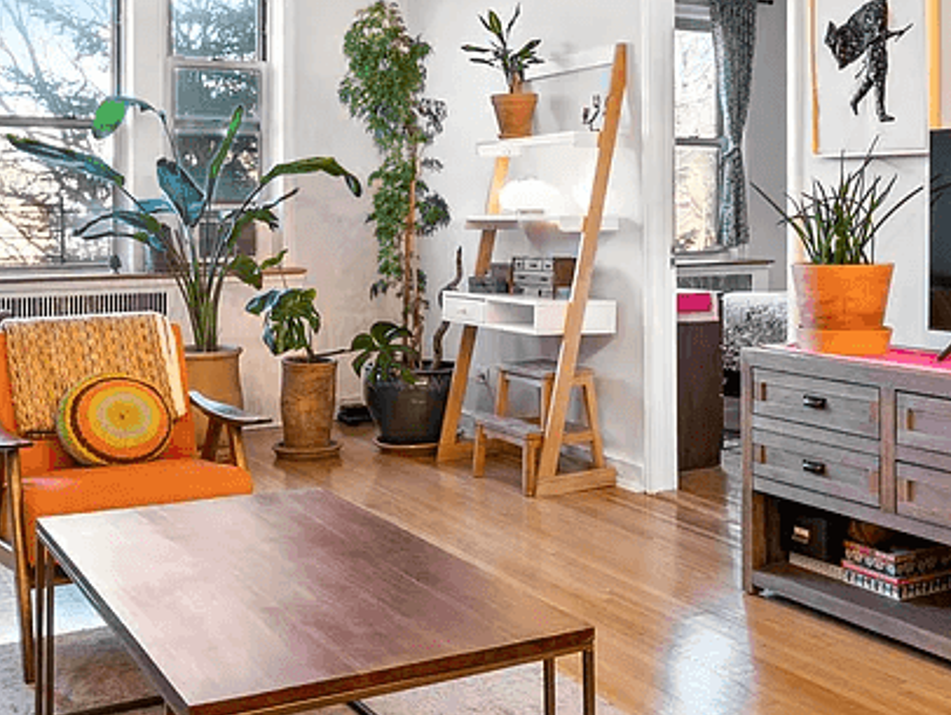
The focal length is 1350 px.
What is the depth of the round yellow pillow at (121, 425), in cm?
367.6
